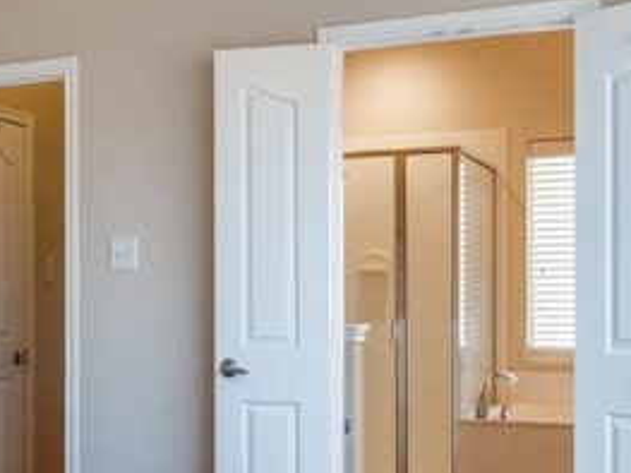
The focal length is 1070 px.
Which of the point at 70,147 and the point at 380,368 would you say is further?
the point at 380,368

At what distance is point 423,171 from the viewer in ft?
18.1

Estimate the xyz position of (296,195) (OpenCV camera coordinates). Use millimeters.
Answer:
(-68, -137, 3706)

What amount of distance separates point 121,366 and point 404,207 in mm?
2028

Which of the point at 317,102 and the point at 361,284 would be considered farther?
the point at 361,284

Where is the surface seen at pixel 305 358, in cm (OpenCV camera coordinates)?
(-3, 42, 366)

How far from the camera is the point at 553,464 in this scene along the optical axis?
5.00 meters

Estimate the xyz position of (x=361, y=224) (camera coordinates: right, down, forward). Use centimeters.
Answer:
(23, -6, 561)

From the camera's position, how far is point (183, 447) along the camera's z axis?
3.90 m

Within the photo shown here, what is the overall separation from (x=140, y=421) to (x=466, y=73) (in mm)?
2901

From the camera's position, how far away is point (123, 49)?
4105 millimetres

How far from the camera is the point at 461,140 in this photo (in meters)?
5.93

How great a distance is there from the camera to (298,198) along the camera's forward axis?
3704mm

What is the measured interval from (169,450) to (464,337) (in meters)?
2.01

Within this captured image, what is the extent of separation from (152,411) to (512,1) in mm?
1921

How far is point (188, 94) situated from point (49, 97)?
5.60 feet

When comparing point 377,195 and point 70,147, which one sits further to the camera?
point 377,195

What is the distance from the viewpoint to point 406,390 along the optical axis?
549 cm

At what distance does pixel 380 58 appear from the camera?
6009mm

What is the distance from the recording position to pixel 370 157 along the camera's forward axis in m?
5.62

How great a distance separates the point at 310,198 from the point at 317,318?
0.41m
